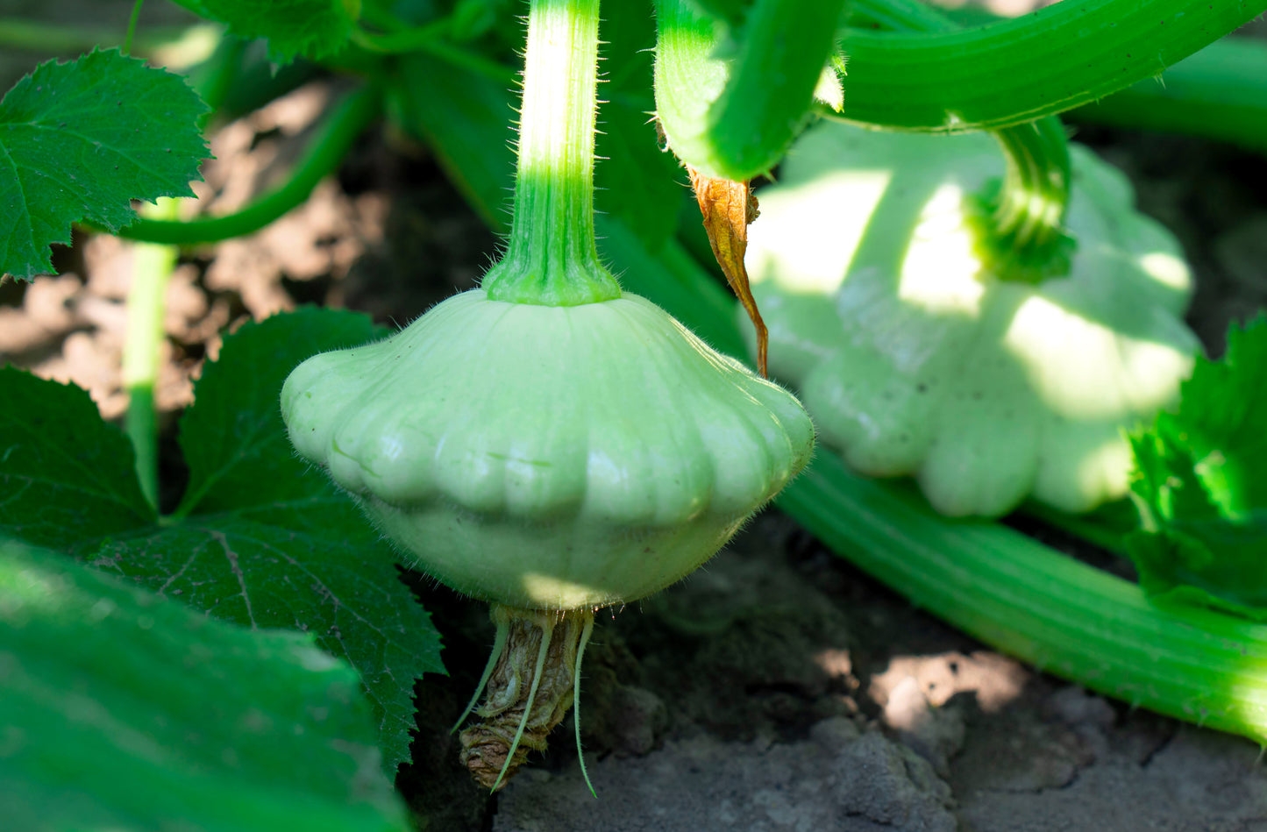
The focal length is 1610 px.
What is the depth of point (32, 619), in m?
0.25
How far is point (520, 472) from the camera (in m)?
0.29
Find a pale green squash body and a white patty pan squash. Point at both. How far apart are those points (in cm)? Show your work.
Pale green squash body: at (963, 324), depth ≈ 41.3 cm
White patty pan squash: at (547, 444), depth ≈ 28.8 cm
Difference across the image ≈ 10.4 cm
Depth difference = 41.3 − 28.8 = 12.5 cm
Total distance = √(difference across the image² + depth difference²) = √(10.4² + 12.5²) = 16.3 cm
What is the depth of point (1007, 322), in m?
0.41
